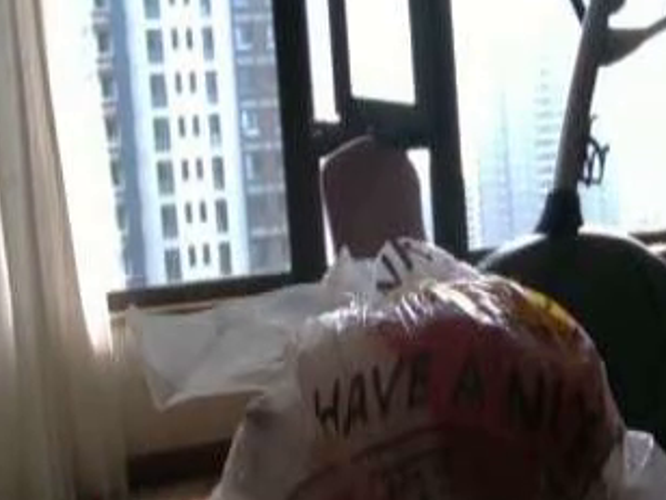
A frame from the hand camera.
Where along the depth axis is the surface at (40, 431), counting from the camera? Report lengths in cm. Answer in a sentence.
The distance between the lens and the surface at (40, 431) is 244 cm.
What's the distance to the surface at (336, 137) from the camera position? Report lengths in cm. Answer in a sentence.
Measured from the camera, the surface at (336, 137) is 291 cm away.
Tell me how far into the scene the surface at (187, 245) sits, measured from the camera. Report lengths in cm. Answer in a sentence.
The distance from the camera to the surface at (187, 245) is 282 cm.
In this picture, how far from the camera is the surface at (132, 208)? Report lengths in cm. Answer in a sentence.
The estimated depth of the surface at (132, 208) from the camera is 279 cm.
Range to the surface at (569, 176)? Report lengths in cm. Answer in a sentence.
Judging by eye, the surface at (569, 176) is 203 cm from the camera.
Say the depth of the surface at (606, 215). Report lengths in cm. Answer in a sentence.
The z-distance from the camera to the surface at (606, 215) is 299 cm.
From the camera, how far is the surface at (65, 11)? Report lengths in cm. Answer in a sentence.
The surface at (65, 11) lies at roughly 262 cm from the camera.
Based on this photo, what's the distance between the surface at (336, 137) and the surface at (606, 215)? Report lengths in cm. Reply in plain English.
Straight-line distance, the surface at (336, 137) to the surface at (606, 215): 120 cm.
